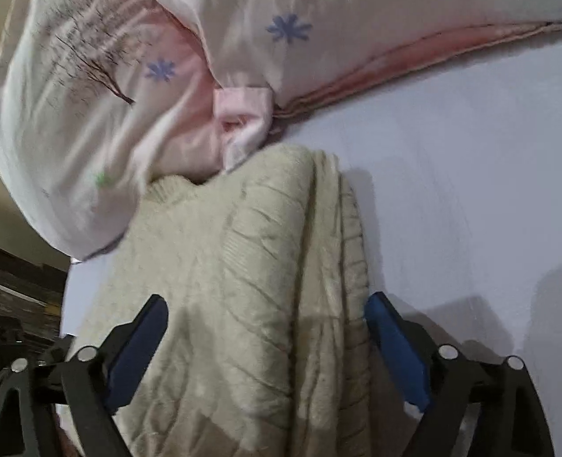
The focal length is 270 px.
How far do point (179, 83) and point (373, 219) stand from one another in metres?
0.17

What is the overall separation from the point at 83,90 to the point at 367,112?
20.6cm

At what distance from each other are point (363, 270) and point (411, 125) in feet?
0.29

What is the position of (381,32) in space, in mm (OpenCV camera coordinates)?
(60, -113, 120)

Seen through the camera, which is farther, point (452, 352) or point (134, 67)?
point (134, 67)

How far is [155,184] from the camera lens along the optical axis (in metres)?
0.22

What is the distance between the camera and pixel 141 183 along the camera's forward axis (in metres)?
0.21

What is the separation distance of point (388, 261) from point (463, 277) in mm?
42

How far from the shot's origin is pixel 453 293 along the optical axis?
0.11 m

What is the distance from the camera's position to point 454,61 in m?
0.12

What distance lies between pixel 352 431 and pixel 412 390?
1.49 inches

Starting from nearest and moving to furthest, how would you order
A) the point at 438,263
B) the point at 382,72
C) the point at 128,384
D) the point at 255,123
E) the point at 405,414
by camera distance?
the point at 128,384
the point at 405,414
the point at 438,263
the point at 382,72
the point at 255,123

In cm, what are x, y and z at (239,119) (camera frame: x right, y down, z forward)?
(-2.9, -7.8, 18.4)

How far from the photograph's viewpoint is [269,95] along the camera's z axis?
169mm

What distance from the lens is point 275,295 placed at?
0.11 metres

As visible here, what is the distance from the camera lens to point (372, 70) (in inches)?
5.76

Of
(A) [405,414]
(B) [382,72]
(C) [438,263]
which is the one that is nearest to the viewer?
(A) [405,414]

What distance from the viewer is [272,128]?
20.2 cm

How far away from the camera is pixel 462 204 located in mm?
115

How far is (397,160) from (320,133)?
0.192 feet

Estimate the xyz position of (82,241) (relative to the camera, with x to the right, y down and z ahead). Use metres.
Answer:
(-0.286, 0.019, 0.318)

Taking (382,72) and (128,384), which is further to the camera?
(382,72)

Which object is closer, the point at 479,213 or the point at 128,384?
the point at 128,384
